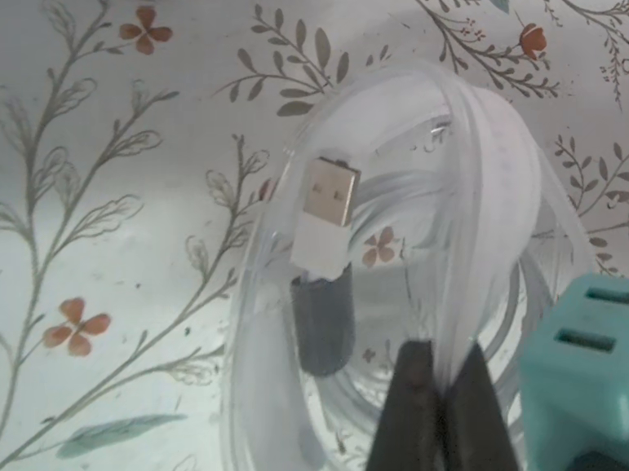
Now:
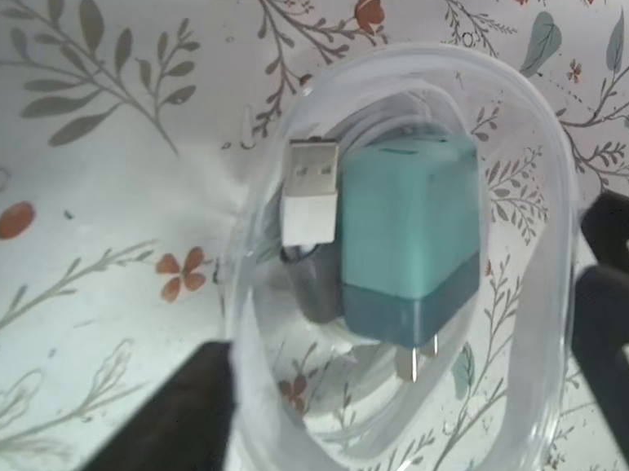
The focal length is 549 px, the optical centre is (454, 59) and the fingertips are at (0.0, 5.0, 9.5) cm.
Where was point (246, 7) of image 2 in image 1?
[431, 36]
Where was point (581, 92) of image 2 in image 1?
out of view
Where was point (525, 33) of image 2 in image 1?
out of view
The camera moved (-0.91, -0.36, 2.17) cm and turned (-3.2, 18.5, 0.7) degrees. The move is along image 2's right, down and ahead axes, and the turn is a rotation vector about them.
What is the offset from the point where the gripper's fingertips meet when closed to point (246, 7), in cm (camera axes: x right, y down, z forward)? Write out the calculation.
Match in image 1: (431, 36)
Lens distortion: small
Corrected for the turn = (431, 36) rotated by (3.2, -18.5, -0.7) degrees = (243, 4)
Disparity in x = 243 - 246 = -3 px, too small to triangulate
Depth by eye ≈ 14.9 cm
Right of the camera = (x - centre x) × depth / focal length = (246 - 454) × 14.9 / 549 = -5.6 cm
Down from the camera = (y - centre y) × depth / focal length = (7 - 59) × 14.9 / 549 = -1.4 cm
From the fingertips = (right, down, depth) - fingertips = (-5.6, -1.4, 14.9) - (0.0, 5.0, 9.5) = (-5.6, -6.4, 5.4) cm
Is that point where the fingertips would close? no
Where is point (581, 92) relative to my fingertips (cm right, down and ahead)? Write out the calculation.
Match in image 1: out of view, so can't triangulate
Depth by eye ≈ 24.7 cm
Right of the camera = (x - centre x) × depth / focal length = (581 - 454) × 24.7 / 549 = 5.7 cm
Down from the camera = (y - centre y) × depth / focal length = (92 - 59) × 24.7 / 549 = 1.5 cm
From the fingertips = (right, down, depth) - fingertips = (5.7, 1.5, 24.7) - (0.0, 5.0, 9.5) = (5.7, -3.5, 15.2) cm
Is that point where the fingertips would close? no
